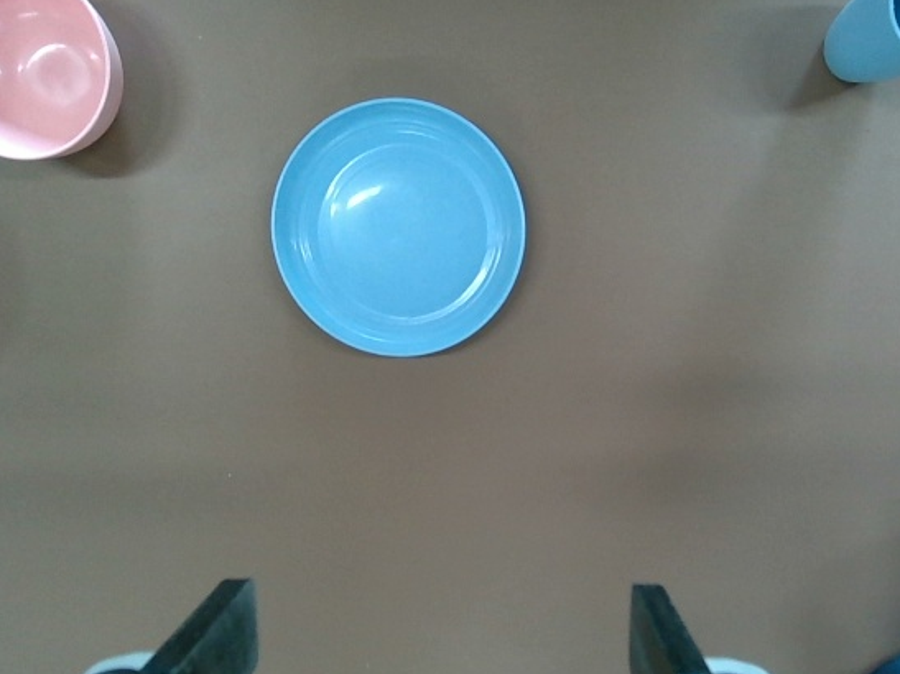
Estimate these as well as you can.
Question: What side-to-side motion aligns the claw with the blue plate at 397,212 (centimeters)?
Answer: Left by 6.1 centimeters

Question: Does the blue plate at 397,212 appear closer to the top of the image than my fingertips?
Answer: Yes

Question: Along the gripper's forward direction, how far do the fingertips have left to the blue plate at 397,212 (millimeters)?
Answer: 369 millimeters

